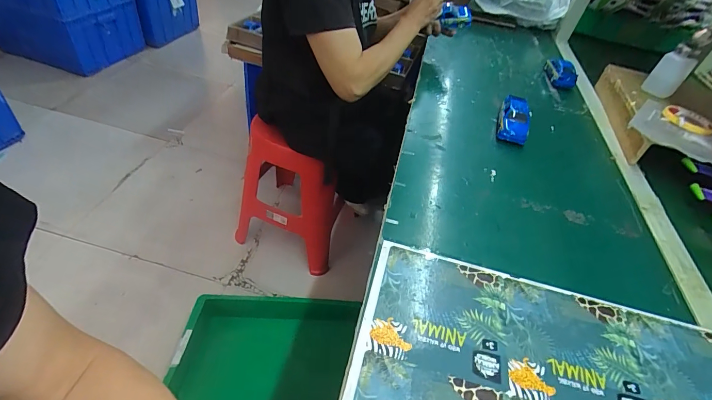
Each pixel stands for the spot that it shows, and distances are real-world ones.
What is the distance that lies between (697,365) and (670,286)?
106 mm

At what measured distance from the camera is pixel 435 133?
0.669m

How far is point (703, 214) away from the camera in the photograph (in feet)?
1.867

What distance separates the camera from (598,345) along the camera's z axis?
1.284 ft

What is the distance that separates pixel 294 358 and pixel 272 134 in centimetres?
64.5

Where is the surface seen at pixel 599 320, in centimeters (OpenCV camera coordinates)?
(28.3, 14.1, 41.5)

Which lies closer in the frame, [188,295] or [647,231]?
[647,231]

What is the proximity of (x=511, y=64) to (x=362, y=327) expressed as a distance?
793mm

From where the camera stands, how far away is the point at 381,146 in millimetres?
1115

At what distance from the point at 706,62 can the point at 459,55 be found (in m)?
0.778

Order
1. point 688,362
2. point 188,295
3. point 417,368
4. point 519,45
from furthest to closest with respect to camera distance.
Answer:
point 188,295 > point 519,45 > point 688,362 > point 417,368

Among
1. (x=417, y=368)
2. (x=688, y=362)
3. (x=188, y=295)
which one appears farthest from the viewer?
(x=188, y=295)

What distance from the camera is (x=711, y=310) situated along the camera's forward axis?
0.443 metres

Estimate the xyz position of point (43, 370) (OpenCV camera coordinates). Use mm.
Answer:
(-227, 123, 259)

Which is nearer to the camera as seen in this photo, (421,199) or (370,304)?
(370,304)

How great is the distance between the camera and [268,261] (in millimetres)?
1325

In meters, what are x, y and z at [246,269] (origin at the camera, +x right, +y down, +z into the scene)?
(-0.407, 0.258, 1.327)

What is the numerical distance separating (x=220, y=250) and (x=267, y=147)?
0.524 metres

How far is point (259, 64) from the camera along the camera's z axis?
133.1 cm

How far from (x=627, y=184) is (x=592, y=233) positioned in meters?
0.165

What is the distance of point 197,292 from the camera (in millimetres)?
1196

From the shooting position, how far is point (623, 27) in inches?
42.58

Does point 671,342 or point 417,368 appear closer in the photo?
point 417,368
